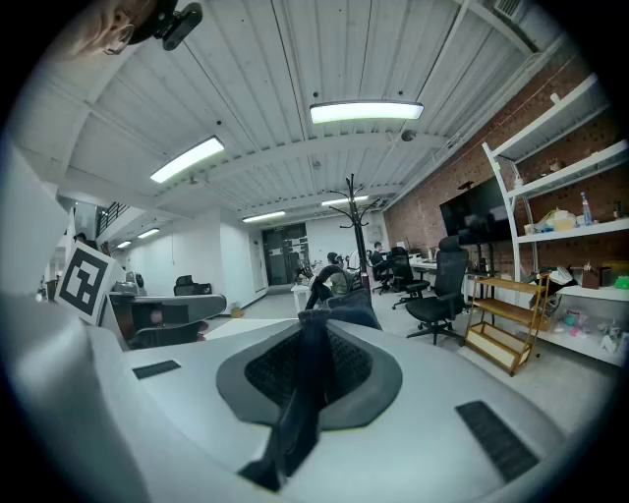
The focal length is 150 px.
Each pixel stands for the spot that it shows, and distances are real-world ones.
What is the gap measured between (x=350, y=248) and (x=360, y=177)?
2559 mm

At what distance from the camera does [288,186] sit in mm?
3301

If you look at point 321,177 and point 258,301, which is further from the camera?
point 258,301

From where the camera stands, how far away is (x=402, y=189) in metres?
3.697

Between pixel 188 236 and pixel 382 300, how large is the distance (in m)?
5.349

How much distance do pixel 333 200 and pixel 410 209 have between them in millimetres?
2116

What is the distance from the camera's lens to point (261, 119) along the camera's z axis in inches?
56.52

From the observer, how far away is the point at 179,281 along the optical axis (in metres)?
2.020

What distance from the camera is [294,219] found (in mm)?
5158

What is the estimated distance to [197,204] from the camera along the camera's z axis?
123.95 inches

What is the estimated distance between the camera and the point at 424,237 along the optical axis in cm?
311.9

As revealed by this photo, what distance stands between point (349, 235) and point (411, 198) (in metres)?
2.386

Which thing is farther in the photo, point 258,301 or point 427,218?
point 258,301

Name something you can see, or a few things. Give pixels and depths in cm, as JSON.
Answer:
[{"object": "brick wall", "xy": [431, 211], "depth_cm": 270.4}]

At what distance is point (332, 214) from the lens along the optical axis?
5119mm

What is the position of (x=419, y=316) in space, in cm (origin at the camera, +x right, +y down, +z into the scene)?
(106.5, 69.5, 124.2)

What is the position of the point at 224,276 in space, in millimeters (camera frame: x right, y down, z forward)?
(-2251, 706, 3363)
